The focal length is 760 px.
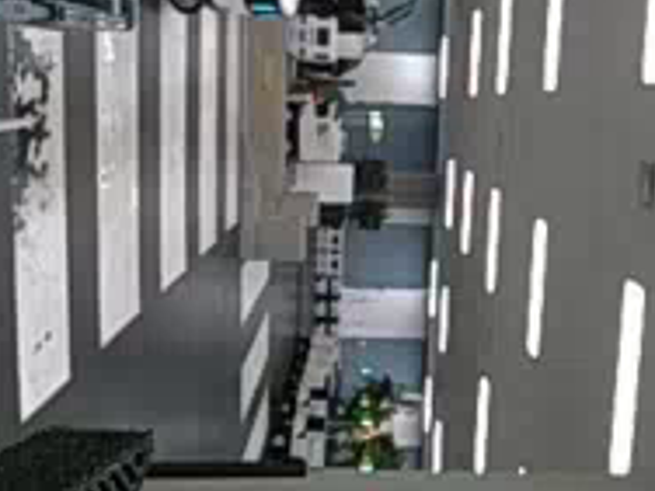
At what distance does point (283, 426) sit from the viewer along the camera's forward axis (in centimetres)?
949.6

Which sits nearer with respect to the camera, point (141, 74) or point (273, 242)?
point (141, 74)

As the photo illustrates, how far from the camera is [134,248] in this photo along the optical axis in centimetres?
373.6

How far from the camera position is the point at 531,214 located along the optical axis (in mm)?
6971

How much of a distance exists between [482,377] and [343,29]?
4660 millimetres

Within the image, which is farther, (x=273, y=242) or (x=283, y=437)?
(x=283, y=437)

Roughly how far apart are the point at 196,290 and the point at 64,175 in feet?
7.564

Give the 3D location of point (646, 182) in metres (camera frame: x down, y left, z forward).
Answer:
(-0.358, -1.830, 4.121)

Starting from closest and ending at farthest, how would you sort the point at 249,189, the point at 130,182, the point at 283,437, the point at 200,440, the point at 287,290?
the point at 130,182 → the point at 200,440 → the point at 249,189 → the point at 283,437 → the point at 287,290

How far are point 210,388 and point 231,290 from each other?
3.199 feet

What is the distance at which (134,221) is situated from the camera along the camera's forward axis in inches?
146.26

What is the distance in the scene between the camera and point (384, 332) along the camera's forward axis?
13.042 metres

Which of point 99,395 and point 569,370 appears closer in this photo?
point 99,395

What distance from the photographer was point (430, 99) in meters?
12.201

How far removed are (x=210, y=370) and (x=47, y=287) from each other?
122.74 inches

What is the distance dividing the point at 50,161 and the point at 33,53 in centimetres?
37.8

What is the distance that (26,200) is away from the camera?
254.7 centimetres

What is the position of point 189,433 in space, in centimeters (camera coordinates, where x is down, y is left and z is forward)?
(122.2, 86.8, 515.3)

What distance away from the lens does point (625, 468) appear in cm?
432.7

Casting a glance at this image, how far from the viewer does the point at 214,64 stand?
5.330 metres

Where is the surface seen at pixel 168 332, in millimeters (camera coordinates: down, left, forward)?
(488, 871, 4464)

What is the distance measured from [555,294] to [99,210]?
3.985m

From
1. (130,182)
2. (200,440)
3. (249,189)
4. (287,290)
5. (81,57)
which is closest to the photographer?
(81,57)
